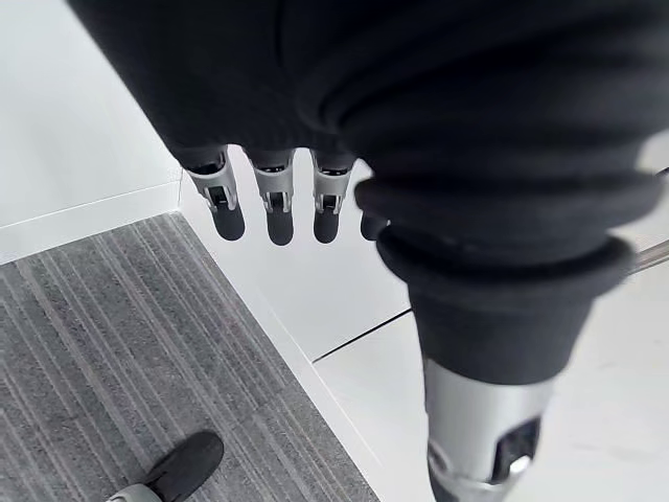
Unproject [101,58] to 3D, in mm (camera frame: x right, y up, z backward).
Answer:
(-265, 218, -345)

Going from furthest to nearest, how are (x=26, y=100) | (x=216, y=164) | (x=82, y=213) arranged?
(x=82, y=213)
(x=26, y=100)
(x=216, y=164)

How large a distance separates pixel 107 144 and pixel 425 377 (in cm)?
56.5

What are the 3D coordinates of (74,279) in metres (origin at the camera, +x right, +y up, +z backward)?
(-0.447, -0.037, -0.523)

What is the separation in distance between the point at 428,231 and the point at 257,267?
1.623ft

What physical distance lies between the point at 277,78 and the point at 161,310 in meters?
0.61

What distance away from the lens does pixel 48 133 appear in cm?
38.7

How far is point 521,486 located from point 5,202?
74.3cm

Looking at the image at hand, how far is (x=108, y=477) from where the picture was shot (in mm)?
451

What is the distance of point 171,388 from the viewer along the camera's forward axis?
0.53 meters

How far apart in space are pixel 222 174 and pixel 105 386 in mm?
535

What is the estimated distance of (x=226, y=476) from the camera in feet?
1.67

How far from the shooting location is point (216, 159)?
0.12 m

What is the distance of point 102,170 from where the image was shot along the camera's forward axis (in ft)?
1.65

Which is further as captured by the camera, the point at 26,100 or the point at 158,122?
the point at 26,100

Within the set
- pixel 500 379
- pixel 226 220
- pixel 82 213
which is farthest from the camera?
pixel 82 213

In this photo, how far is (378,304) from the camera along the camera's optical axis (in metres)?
0.37

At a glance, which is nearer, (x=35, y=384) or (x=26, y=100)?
(x=26, y=100)

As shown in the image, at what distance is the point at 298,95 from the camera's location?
2.26 inches

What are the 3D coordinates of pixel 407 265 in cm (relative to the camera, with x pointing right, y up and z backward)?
(1.3, -0.2, -6.7)

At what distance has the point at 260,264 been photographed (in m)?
0.52

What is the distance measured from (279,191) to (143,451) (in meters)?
0.54

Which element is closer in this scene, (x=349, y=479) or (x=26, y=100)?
(x=26, y=100)
